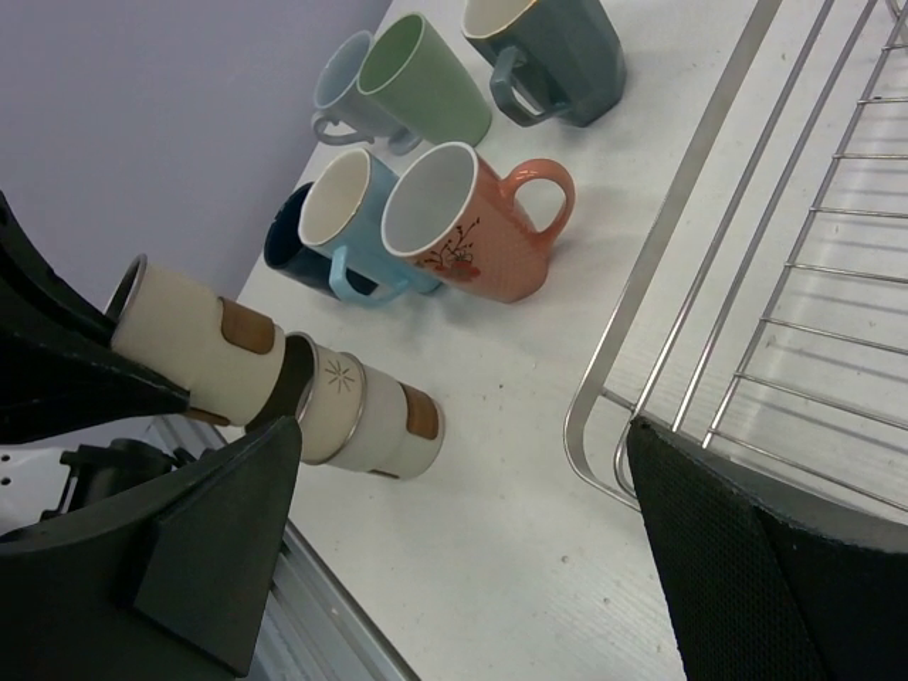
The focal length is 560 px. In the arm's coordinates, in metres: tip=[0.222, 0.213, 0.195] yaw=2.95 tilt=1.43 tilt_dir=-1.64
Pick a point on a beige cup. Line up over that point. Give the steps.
Beige cup: pixel (219, 348)
Spot straight below the gripper: (705, 525)
Gap right in the image ≈ -0.163 m
Gap up in the image ≈ 0.080 m
Image right, in the arm's axes = (cos(yaw), sin(yaw)) = (cos(2.95), sin(2.95)) = (-0.982, 0.190)
Image up, in the arm's axes = (-sin(yaw), cos(yaw)) = (-0.190, -0.982)
Move = gap right × image right + gap up × image up = -0.163 × (-0.982, 0.190) + 0.080 × (-0.190, -0.982) = (0.145, -0.110) m
Goal = tip + move = (0.222, 0.213) + (0.145, -0.110) = (0.367, 0.103) m
Length of the move = √(0.145² + (-0.110)²) = 0.182 m
Lined up already (within 0.02 m)? 0.182 ≥ 0.02, so no
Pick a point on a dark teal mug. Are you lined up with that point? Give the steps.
Dark teal mug: pixel (554, 50)
Spot straight below the gripper: (705, 525)
Gap right in the image ≈ -0.006 m
Gap up in the image ≈ 0.284 m
Image right, in the arm's axes = (cos(yaw), sin(yaw)) = (cos(2.95), sin(2.95)) = (-0.982, 0.190)
Image up, in the arm's axes = (-sin(yaw), cos(yaw)) = (-0.190, -0.982)
Move = gap right × image right + gap up × image up = -0.006 × (-0.982, 0.190) + 0.284 × (-0.190, -0.982) = (-0.048, -0.280) m
Goal = tip + move = (0.222, 0.213) + (-0.048, -0.280) = (0.174, -0.067) m
Length of the move = √((-0.048)² + (-0.280)²) = 0.284 m
Lined up (within 0.02 m)? 0.284 ≥ 0.02, so no
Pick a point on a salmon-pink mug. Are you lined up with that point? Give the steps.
Salmon-pink mug: pixel (477, 234)
Spot straight below the gripper: (705, 525)
Gap right in the image ≈ -0.069 m
Gap up in the image ≈ 0.163 m
Image right, in the arm's axes = (cos(yaw), sin(yaw)) = (cos(2.95), sin(2.95)) = (-0.982, 0.190)
Image up, in the arm's axes = (-sin(yaw), cos(yaw)) = (-0.190, -0.982)
Move = gap right × image right + gap up × image up = -0.069 × (-0.982, 0.190) + 0.163 × (-0.190, -0.982) = (0.037, -0.173) m
Goal = tip + move = (0.222, 0.213) + (0.037, -0.173) = (0.259, 0.040) m
Length of the move = √(0.037² + (-0.173)²) = 0.177 m
Lined up (within 0.02 m)? 0.177 ≥ 0.02, so no
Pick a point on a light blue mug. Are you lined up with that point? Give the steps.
Light blue mug: pixel (361, 180)
Spot straight below the gripper: (705, 525)
Gap right in the image ≈ -0.166 m
Gap up in the image ≈ 0.256 m
Image right, in the arm's axes = (cos(yaw), sin(yaw)) = (cos(2.95), sin(2.95)) = (-0.982, 0.190)
Image up, in the arm's axes = (-sin(yaw), cos(yaw)) = (-0.190, -0.982)
Move = gap right × image right + gap up × image up = -0.166 × (-0.982, 0.190) + 0.256 × (-0.190, -0.982) = (0.114, -0.283) m
Goal = tip + move = (0.222, 0.213) + (0.114, -0.283) = (0.336, -0.070) m
Length of the move = √(0.114² + (-0.283)²) = 0.305 m
Lined up (within 0.02 m)? 0.305 ≥ 0.02, so no
